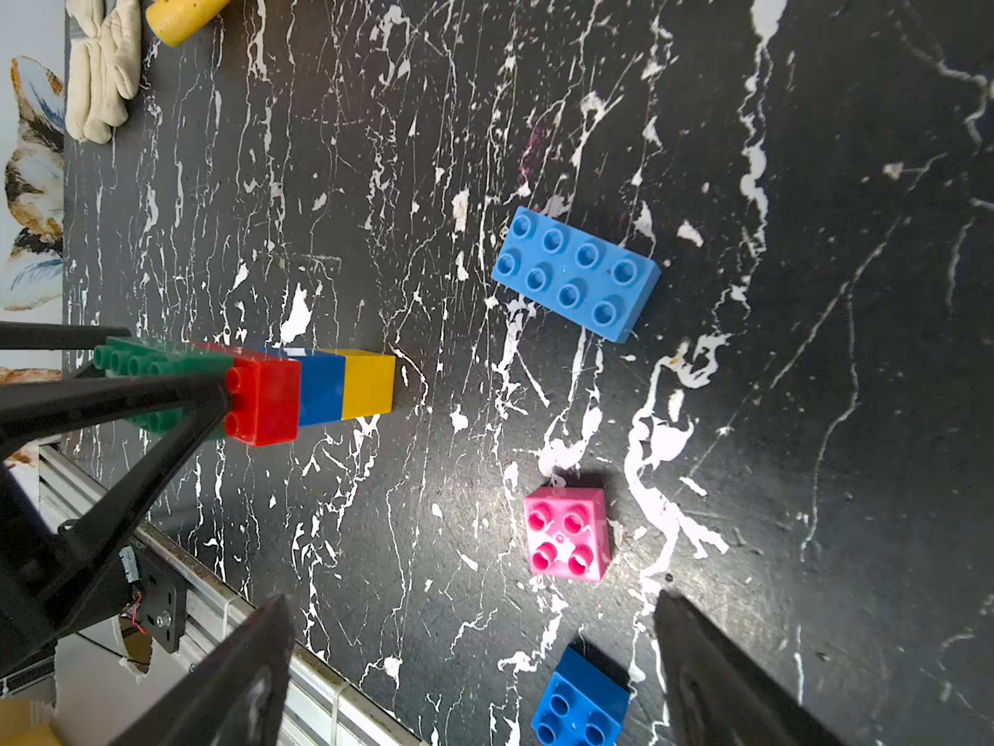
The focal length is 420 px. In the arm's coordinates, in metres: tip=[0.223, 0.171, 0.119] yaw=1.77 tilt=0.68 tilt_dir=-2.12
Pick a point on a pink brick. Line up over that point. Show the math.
Pink brick: at (566, 533)
Where the gripper would land: (591, 507)
Offset right in the image ≈ -0.011 m
Offset up in the image ≈ -0.012 m
Image right, in the arm's axes = (cos(yaw), sin(yaw)) = (cos(1.77), sin(1.77)) = (-0.198, 0.980)
Image up, in the arm's axes = (-sin(yaw), cos(yaw)) = (-0.980, -0.198)
Move = offset right * image right + offset up * image up = -0.011 * (-0.198, 0.980) + (-0.012) * (-0.980, -0.198) = (0.014, -0.008) m
Goal = tip + move = (0.223, 0.171) + (0.014, -0.008) = (0.237, 0.163) m
Length of the move = sqrt(0.014^2 + (-0.008)^2) = 0.016 m
Lined up already (within 0.02 m)? 0.016 < 0.02, so yes
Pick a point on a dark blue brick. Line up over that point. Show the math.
Dark blue brick: at (579, 703)
Where the gripper would land: (591, 507)
Offset right in the image ≈ -0.005 m
Offset up in the image ≈ -0.080 m
Image right, in the arm's axes = (cos(yaw), sin(yaw)) = (cos(1.77), sin(1.77)) = (-0.198, 0.980)
Image up, in the arm's axes = (-sin(yaw), cos(yaw)) = (-0.980, -0.198)
Move = offset right * image right + offset up * image up = -0.005 * (-0.198, 0.980) + (-0.080) * (-0.980, -0.198) = (0.079, 0.011) m
Goal = tip + move = (0.223, 0.171) + (0.079, 0.011) = (0.302, 0.182) m
Length of the move = sqrt(0.079^2 + 0.011^2) = 0.080 m
Lined up already (within 0.02 m)? 0.080 >= 0.02, so no
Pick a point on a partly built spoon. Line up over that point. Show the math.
Partly built spoon: at (312, 388)
Where the gripper would land: (591, 507)
Offset right in the image ≈ -0.119 m
Offset up in the image ≈ 0.043 m
Image right, in the arm's axes = (cos(yaw), sin(yaw)) = (cos(1.77), sin(1.77)) = (-0.198, 0.980)
Image up, in the arm's axes = (-sin(yaw), cos(yaw)) = (-0.980, -0.198)
Move = offset right * image right + offset up * image up = -0.119 * (-0.198, 0.980) + 0.043 * (-0.980, -0.198) = (-0.019, -0.125) m
Goal = tip + move = (0.223, 0.171) + (-0.019, -0.125) = (0.204, 0.046) m
Length of the move = sqrt((-0.019)^2 + (-0.125)^2) = 0.126 m
Lined up already (within 0.02 m)? 0.126 >= 0.02, so no
